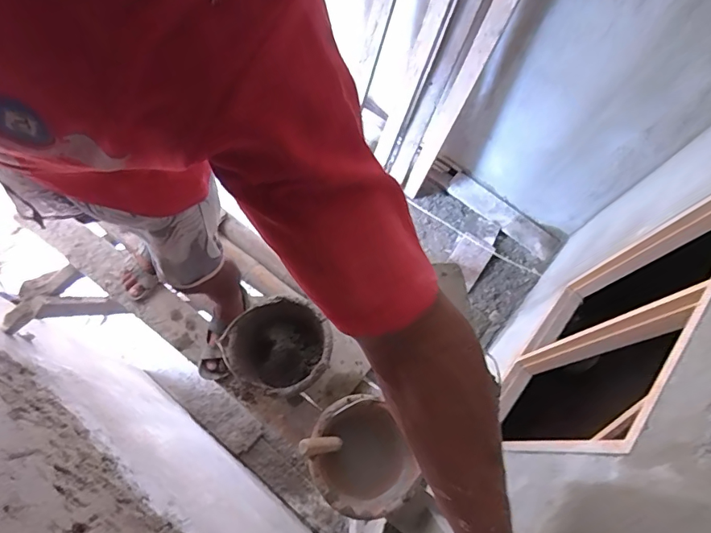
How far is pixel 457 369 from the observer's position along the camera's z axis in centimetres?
31.3

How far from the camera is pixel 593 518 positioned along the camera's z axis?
108.3 cm

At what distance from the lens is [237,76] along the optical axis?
17.6 cm

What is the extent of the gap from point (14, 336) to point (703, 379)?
1.795 meters

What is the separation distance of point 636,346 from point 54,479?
6.385ft

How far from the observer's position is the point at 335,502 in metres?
1.026

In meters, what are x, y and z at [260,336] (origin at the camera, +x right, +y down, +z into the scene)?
(-0.244, 0.177, 1.144)

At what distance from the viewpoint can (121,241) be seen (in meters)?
1.309

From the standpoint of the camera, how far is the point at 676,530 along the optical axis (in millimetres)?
880

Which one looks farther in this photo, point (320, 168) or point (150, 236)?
point (150, 236)

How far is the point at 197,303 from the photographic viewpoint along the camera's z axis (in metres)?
1.311

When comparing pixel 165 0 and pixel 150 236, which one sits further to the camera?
pixel 150 236

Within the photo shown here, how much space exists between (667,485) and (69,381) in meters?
1.548

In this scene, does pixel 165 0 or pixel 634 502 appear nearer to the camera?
pixel 165 0

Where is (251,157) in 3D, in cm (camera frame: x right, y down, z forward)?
(-4.7, -4.9, 20.3)

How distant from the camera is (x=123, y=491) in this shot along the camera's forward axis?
3.085 ft

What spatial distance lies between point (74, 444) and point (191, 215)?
2.123 feet

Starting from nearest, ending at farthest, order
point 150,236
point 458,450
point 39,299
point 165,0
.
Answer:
point 165,0 → point 458,450 → point 150,236 → point 39,299

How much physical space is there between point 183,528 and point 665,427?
1139mm

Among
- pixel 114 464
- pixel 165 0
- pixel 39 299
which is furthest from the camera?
pixel 39 299

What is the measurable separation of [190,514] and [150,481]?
13.7cm

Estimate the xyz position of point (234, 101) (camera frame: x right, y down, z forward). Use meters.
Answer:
(-0.049, -0.066, 0.181)

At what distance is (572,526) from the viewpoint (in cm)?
110.6
